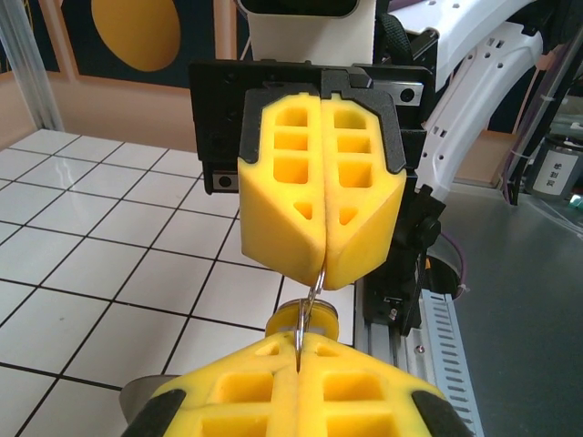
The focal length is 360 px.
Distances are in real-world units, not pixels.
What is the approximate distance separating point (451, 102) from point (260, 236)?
0.374 m

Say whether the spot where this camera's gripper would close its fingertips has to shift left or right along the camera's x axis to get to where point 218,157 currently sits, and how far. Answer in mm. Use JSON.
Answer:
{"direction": "left", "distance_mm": 34}

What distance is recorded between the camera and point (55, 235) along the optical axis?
52.6cm

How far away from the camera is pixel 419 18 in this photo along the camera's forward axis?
279 millimetres

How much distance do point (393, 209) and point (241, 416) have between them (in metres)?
0.070

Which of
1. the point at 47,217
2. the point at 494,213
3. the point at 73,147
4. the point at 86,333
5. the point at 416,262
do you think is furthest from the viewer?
the point at 73,147

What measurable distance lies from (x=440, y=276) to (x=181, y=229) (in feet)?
1.299

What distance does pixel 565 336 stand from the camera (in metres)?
0.457

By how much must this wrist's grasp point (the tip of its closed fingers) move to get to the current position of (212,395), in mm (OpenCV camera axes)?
(-15, -3, -29)

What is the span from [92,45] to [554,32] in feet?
2.567

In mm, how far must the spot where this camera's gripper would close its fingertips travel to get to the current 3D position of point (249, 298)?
381

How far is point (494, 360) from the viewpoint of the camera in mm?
421

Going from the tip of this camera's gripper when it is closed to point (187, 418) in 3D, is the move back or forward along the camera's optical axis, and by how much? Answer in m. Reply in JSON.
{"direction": "back", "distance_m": 0.037}

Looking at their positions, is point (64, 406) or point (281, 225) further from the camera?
point (64, 406)

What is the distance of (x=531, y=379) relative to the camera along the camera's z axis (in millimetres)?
406

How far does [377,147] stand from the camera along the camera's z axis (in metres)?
0.112

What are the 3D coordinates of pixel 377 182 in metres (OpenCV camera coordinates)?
(0.025, -0.011, 0.103)

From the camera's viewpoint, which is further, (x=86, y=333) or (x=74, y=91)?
(x=74, y=91)

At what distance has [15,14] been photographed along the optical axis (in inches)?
27.50

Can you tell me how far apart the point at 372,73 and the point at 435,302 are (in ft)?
1.339

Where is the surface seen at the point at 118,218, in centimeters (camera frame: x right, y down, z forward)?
(-27.1, -0.4, 57.0)

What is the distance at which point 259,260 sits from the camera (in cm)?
11.2

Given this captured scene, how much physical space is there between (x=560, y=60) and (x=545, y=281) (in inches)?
14.38

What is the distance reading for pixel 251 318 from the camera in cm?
44.1

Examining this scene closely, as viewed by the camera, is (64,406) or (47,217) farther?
(47,217)

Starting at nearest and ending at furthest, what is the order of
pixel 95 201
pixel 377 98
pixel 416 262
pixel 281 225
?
1. pixel 281 225
2. pixel 377 98
3. pixel 416 262
4. pixel 95 201

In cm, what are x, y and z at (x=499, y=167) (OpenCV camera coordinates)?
(42.6, -10.7, 72.5)
